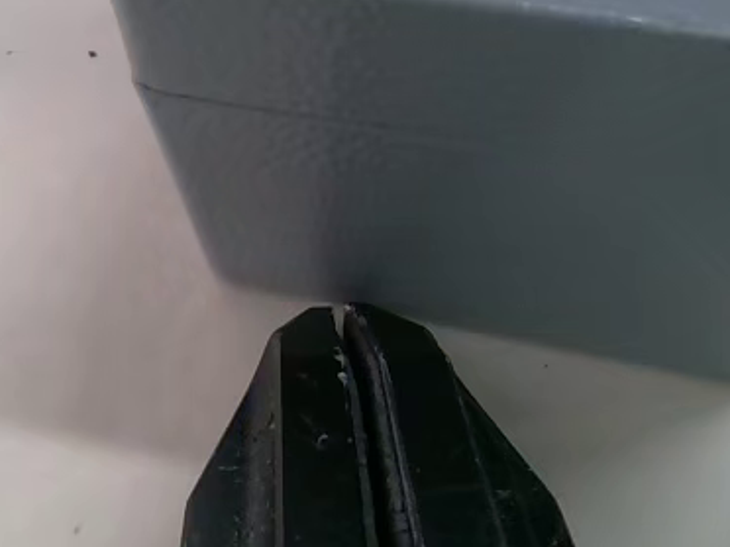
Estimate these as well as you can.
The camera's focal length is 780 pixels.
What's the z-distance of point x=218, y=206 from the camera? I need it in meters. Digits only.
0.081
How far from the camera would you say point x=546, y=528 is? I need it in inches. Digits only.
2.5
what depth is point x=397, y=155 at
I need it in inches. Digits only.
2.6
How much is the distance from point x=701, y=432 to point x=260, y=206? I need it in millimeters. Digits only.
61
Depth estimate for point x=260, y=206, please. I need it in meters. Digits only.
0.079
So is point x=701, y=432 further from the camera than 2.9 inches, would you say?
yes
